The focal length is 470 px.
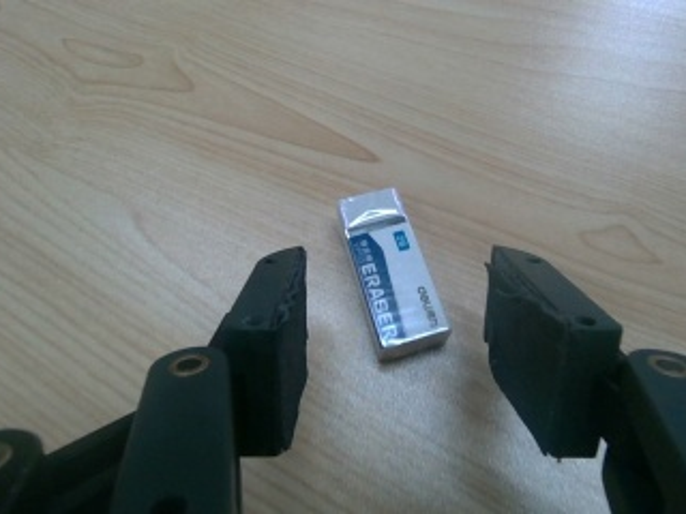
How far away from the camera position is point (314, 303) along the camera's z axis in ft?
0.413

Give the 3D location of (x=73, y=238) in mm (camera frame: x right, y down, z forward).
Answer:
(-79, -5, 139)

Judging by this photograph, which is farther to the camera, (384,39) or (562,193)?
(384,39)

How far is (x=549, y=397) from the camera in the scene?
0.231ft

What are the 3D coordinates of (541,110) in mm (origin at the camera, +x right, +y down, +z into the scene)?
(66, -49, 152)

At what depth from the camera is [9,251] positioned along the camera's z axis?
0.453 ft

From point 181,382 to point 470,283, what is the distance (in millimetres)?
84

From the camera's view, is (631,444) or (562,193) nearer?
(631,444)

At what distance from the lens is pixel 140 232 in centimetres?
13.9

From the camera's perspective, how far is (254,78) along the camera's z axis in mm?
165

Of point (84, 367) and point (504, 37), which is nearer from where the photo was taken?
point (84, 367)

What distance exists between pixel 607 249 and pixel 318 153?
90mm

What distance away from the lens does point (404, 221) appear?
123 mm

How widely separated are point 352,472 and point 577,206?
0.097 metres

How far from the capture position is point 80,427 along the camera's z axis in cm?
11.5

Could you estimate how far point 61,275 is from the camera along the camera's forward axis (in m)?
0.134

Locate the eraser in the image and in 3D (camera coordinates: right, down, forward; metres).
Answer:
(393,270), at (0.013, 0.003, 0.117)

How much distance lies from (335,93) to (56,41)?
0.366 ft
